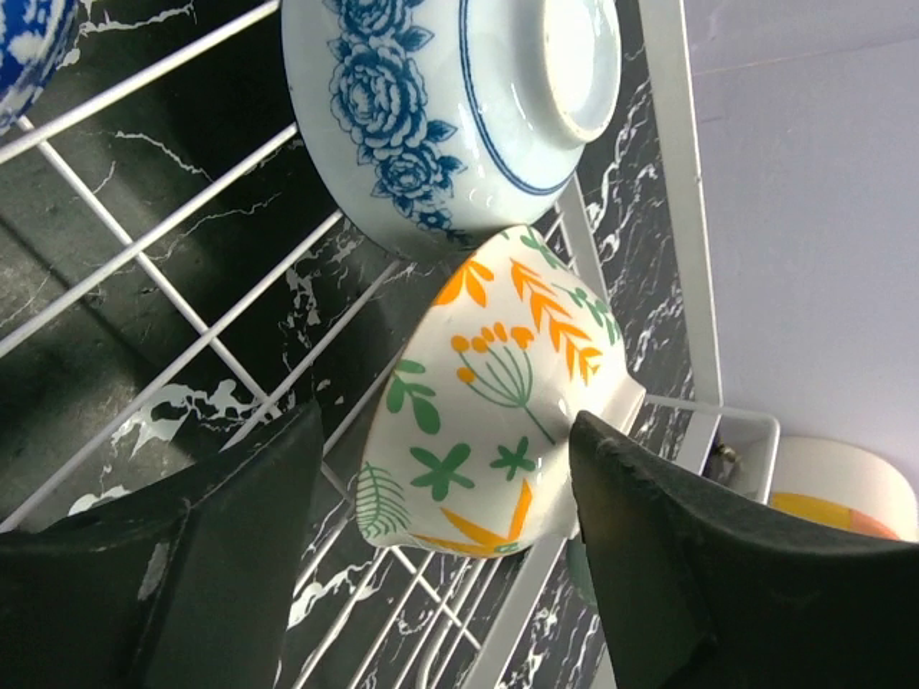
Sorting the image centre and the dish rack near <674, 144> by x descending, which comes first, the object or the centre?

The object.

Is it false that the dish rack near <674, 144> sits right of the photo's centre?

No.

